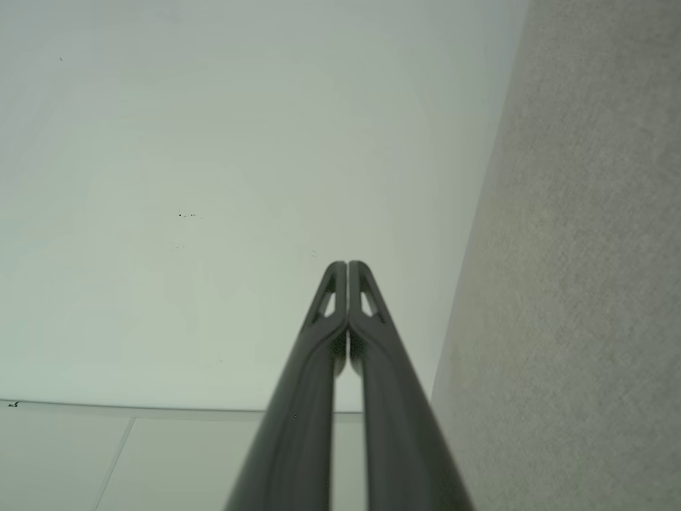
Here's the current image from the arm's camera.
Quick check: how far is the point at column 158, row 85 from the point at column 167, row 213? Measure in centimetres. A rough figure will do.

around 24 cm

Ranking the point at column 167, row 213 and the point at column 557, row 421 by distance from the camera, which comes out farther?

the point at column 167, row 213

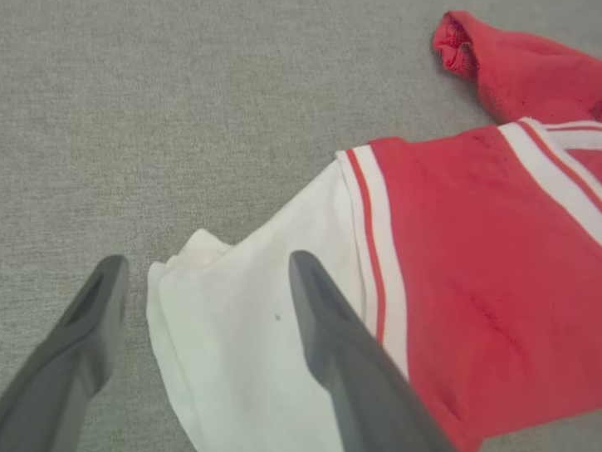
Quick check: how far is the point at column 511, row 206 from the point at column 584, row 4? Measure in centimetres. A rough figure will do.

around 26 cm

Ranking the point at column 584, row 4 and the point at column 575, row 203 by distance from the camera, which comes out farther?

the point at column 584, row 4

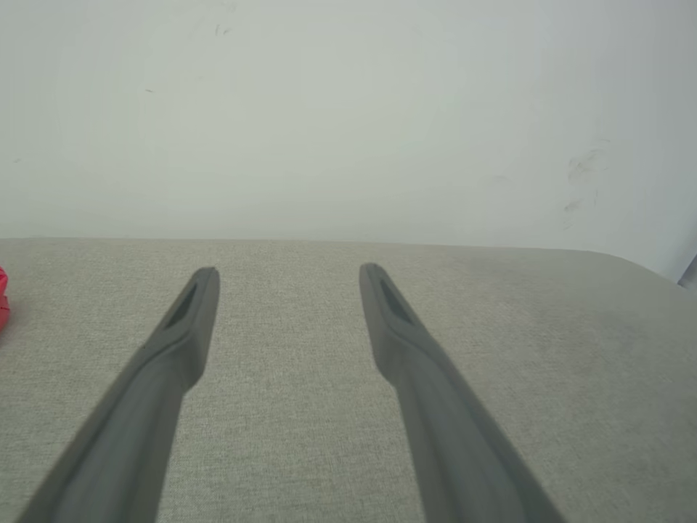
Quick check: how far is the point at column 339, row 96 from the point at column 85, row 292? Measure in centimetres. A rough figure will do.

around 46 cm

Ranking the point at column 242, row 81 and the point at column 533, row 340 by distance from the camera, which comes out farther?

the point at column 242, row 81

